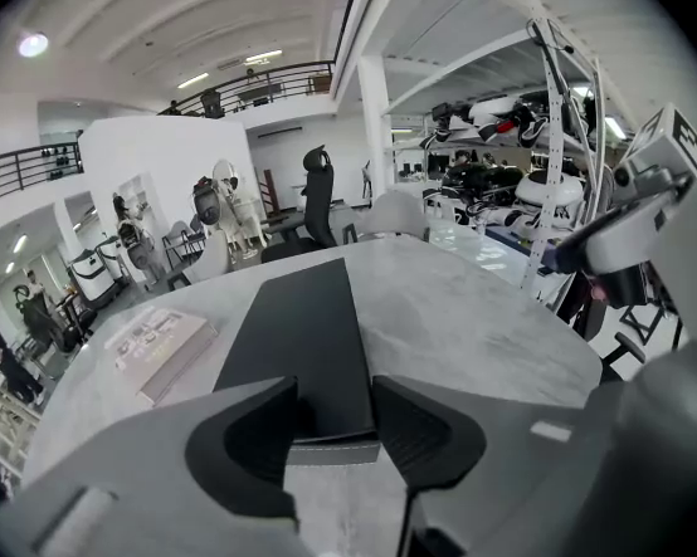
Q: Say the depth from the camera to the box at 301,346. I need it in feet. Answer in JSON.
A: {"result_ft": 0.4}
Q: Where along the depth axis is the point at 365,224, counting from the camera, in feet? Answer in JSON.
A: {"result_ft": 4.3}
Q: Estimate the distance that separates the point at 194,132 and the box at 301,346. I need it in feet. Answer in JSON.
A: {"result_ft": 13.9}
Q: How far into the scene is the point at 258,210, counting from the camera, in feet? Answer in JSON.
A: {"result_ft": 9.8}
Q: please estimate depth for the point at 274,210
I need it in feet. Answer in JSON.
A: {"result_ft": 15.3}
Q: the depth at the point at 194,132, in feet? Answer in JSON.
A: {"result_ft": 7.3}
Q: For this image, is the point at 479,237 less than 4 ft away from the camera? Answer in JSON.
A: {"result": false}
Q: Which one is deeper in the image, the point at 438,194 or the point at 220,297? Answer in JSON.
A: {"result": "point at 438,194"}
